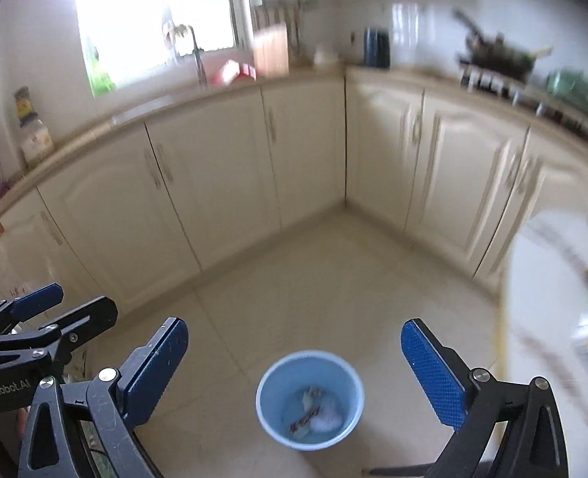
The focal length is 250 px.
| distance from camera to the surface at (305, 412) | 0.569 m |
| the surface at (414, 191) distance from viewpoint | 0.954 m |
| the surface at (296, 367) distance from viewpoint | 0.554 m |
